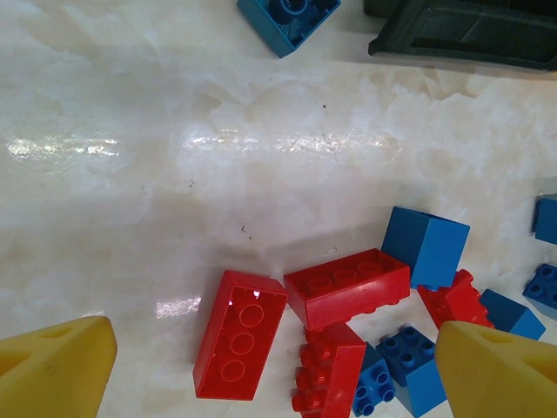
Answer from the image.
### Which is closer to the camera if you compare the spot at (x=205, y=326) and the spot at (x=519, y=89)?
spot at (x=205, y=326)

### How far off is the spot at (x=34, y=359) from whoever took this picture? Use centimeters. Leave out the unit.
6.8

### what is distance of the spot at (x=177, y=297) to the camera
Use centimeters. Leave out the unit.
18.2

